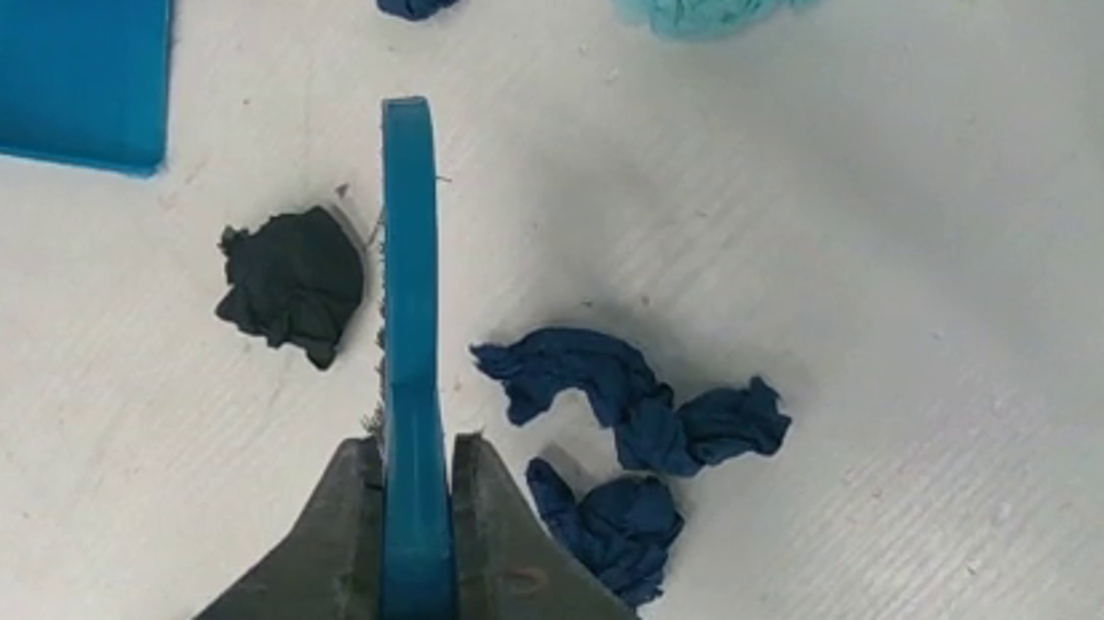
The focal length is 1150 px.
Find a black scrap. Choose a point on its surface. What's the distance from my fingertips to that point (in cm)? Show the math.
Where the fingertips would meet: pixel (416, 463), depth: about 14.9 cm
Black scrap: pixel (292, 263), depth: about 34.5 cm
Forward = object depth - fingertip depth = 34.5 - 14.9 = 19.6 cm
Right of the fingertips: about -3.9 cm
Down from the fingertips: about -3.7 cm
Distance = sqrt(forward^2 + right^2 + down^2) = sqrt(19.6^2 + (-3.9)^2 + (-3.7)^2) = 20.3 cm
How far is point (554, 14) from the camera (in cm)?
34.4
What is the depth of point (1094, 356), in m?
0.30
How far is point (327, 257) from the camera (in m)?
0.35
